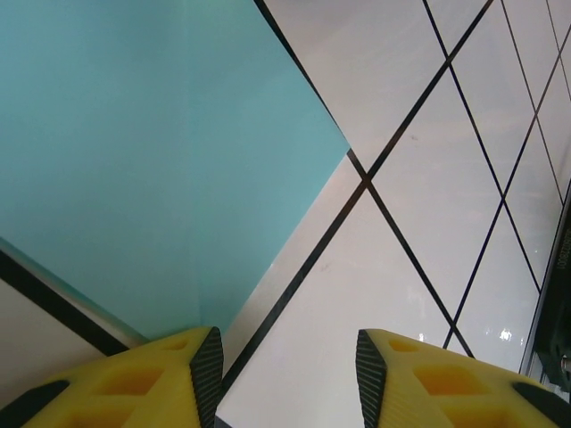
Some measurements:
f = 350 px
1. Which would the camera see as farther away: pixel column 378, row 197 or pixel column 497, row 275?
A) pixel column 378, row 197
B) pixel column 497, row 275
B
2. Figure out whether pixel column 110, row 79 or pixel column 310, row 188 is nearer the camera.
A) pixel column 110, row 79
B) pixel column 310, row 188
A
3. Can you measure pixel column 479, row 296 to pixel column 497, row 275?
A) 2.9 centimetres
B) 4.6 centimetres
A
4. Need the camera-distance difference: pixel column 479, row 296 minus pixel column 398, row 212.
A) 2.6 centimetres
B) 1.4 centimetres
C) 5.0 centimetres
C
